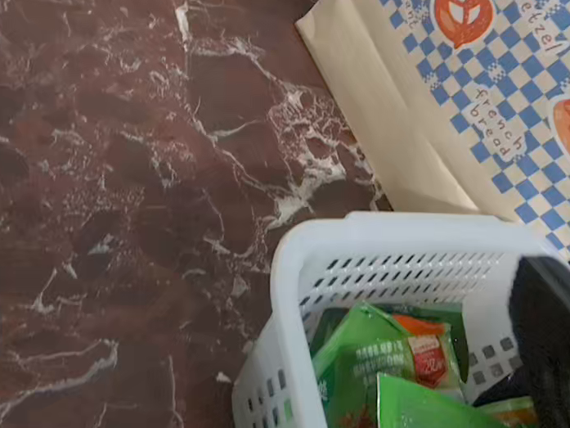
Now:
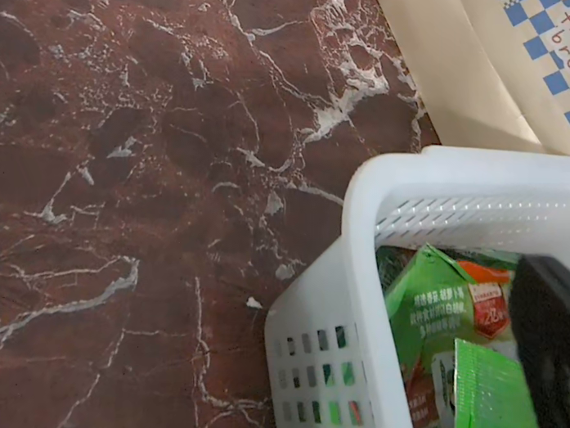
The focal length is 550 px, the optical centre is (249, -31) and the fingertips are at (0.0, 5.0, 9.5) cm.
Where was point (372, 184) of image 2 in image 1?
[296, 246]
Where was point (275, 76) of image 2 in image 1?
[236, 171]
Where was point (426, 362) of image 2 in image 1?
[370, 411]
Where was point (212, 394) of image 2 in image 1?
out of view
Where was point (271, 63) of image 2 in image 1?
[233, 160]
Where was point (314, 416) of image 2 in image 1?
out of view
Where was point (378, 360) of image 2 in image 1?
[301, 390]
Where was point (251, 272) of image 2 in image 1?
[219, 349]
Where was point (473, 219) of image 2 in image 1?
[406, 279]
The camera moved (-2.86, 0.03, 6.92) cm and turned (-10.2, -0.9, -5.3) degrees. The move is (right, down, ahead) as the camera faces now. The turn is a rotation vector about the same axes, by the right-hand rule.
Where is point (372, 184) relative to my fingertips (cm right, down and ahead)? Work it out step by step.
Same point in image 1: (296, 246)
Lens distortion: small
Corrected for the turn = (296, 246) rotated by (10.2, 0.9, 5.3) degrees = (281, 136)
Shift in x = 281 − 372 = -91 px
Pixels from centre = 281 − 249 = 32 px
Depth = (focal length × move right − pixels from centre × move ahead) ÷ shift = (550 × (-2.86) − 32 × 6.92) ÷ (-91) = (-1573 − 221.44) ÷ (-91) = -1794.44 ÷ (-91) = 19.7 cm
Right of the camera ≈ 4.4 cm
Down from the camera ≈ 7.2 cm
From the fingertips = (right, down, depth) − fingertips = (4.4, 7.2, 19.7) − (0.0, 5.0, 9.5) = (4.4, 2.2, 10.2) cm
Between the fingers? no
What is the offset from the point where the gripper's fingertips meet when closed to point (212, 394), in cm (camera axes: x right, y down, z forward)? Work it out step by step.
Same point in image 1: out of view, so can't triangulate
Depth by eye ≈ 23.6 cm
Right of the camera ≈ -1.6 cm
Down from the camera ≈ 17.0 cm
From the fingertips = (right, down, depth) − fingertips = (-1.6, 17.0, 23.6) − (0.0, 5.0, 9.5) = (-1.6, 12.0, 14.1) cm
Between the fingers? no
